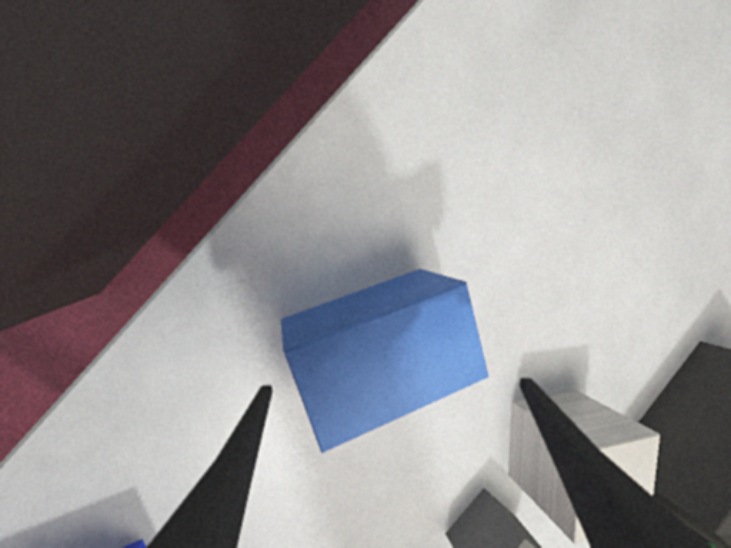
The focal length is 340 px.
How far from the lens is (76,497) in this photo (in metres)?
0.162

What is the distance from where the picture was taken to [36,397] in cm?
91.7

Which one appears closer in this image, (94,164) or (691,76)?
(691,76)

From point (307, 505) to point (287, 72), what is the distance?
0.936 meters

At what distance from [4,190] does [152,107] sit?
19.8 cm

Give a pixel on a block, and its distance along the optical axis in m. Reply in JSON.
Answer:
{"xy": [383, 353], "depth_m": 0.139}

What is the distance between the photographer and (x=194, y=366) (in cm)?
16.8

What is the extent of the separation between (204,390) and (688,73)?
35.7cm

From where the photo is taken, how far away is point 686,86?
227mm

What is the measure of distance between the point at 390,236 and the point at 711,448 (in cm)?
24.8

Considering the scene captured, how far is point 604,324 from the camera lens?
0.772 feet

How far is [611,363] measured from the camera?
0.242 meters

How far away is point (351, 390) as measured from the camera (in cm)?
13.8

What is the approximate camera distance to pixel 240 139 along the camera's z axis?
3.122 feet

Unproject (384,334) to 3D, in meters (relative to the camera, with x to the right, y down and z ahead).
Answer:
(0.008, 0.025, 0.139)

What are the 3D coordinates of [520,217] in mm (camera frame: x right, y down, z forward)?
(94, -34, 206)

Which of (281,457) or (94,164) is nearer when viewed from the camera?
(281,457)

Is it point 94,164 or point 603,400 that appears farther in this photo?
point 94,164
